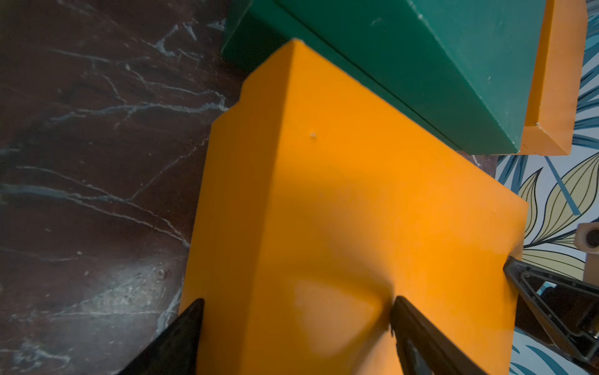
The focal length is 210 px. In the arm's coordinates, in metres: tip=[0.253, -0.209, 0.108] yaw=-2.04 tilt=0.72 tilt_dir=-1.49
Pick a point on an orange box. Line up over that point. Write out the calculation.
Orange box: pixel (346, 214)
Spot straight below the gripper: (299, 305)
Offset right in the picture ≈ 0.011 m
Offset up in the picture ≈ 0.041 m
Picture right, in the arm's axes = (cos(yaw), sin(yaw)) = (cos(-2.04), sin(-2.04)) = (-0.452, -0.892)
Picture up, in the arm's axes = (-sin(yaw), cos(yaw)) = (0.892, -0.452)
Move = offset right × picture right + offset up × picture up = 0.011 × (-0.452, -0.892) + 0.041 × (0.892, -0.452) = (0.032, -0.028) m
Target = tip + move = (0.253, -0.209) + (0.032, -0.028) = (0.285, -0.237) m
Distance to move = √(0.032² + (-0.028)²) = 0.043 m
Lined up already (within 0.02 m)? 0.043 ≥ 0.02, so no
